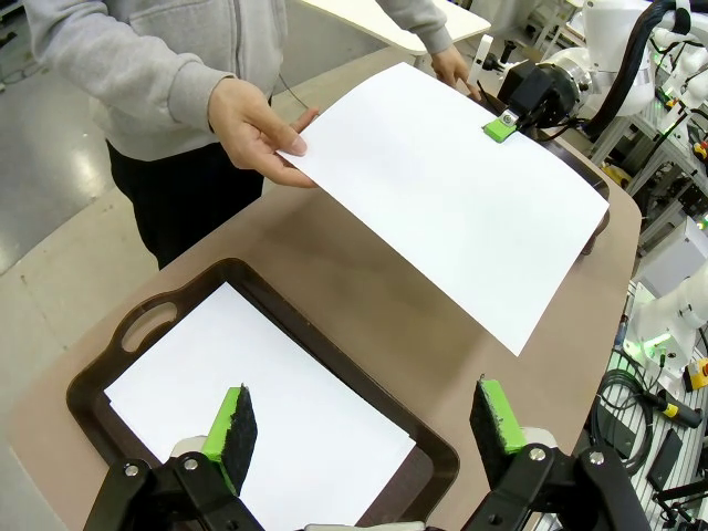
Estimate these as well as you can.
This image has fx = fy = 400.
> What's the camera depth reading for the spot at 180,319 (centimetres)? Digits only.
45.7
> Camera-wise, the spot at 85,328 or the spot at 299,43, which is closer?
spot at 85,328
> depth of the spot at 246,382
[centimetres] Digits only.
43.8
> Say the depth of the spot at 586,354. [centimetres] Digits only.
56.4
